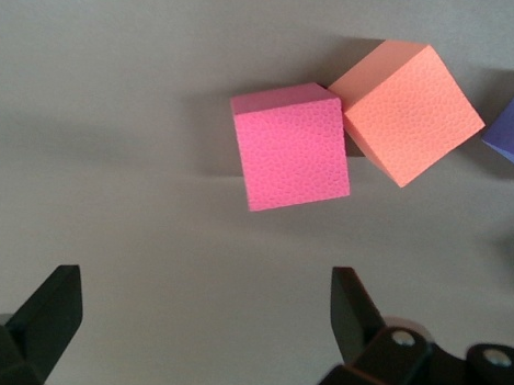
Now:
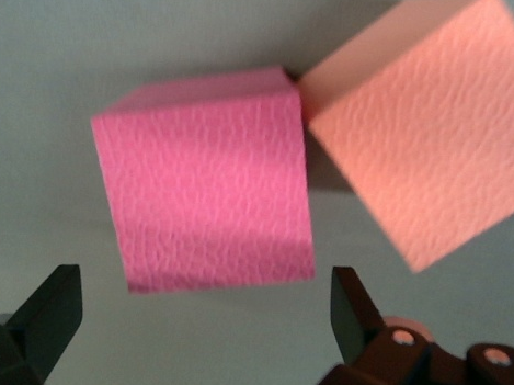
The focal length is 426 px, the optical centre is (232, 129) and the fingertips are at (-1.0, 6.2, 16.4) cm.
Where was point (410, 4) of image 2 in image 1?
[389, 44]
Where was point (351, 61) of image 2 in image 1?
[359, 78]
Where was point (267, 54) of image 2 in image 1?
[307, 75]
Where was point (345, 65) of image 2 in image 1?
[356, 80]
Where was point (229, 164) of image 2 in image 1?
[305, 136]
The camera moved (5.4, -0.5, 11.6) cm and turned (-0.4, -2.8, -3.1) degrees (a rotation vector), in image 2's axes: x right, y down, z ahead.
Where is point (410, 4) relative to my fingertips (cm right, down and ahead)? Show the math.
Same point in image 1: (389, 44)
Lens distortion: small
Without the rotation = (389, 44) rotated by (0.4, 2.8, 3.1) degrees = (418, 49)
Parallax in y = 49 − 4 = 45 px
Pixels from centre = 49 − 129 = -80 px
Depth = (focal length × move down − pixels from centre × move ahead) ÷ parallax = (426 × (-0.5) − (-80) × 11.6) ÷ 45 = (-213 − (-928)) ÷ 45 = 715 ÷ 45 = 15.9 cm
Right of the camera = (x − centre x) × depth ÷ focal length = (410 − 232) × 15.9 ÷ 426 = 6.6 cm
Down from the camera = (y − centre y) × depth ÷ focal length = (4 − 129) × 15.9 ÷ 426 = -4.7 cm
Offset = (right, down, depth) − fingertips = (6.6, -4.7, 15.9) − (-1.0, 6.2, 16.4) = (7.6, -10.9, -0.5) cm
Is that point where the fingertips would close? no
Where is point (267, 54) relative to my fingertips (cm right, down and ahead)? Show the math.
Same point in image 1: (307, 75)
Lens distortion: small
Without the rotation = (307, 75) rotated by (0.4, 2.8, 3.1) degrees = (332, 76)
Parallax in x = 332 − 267 = 65 px
Pixels from centre = 332 − 232 = 100 px
Depth = (focal length × move right − pixels from centre × move ahead) ÷ parallax = (426 × 5.4 − 100 × 11.6) ÷ 65 = (2300.4 − 1160) ÷ 65 = 1140.4 ÷ 65 = 17.5 cm
Right of the camera = (x − centre x) × depth ÷ focal length = (267 − 232) × 17.5 ÷ 426 = 1.4 cm
Down from the camera = (y − centre y) × depth ÷ focal length = (54 − 129) × 17.5 ÷ 426 = -3.1 cm
Offset = (right, down, depth) − fingertips = (1.4, -3.1, 17.5) − (-1.0, 6.2, 16.4) = (2.4, -9.3, 1.1) cm
Is that point where the fingertips would close? no
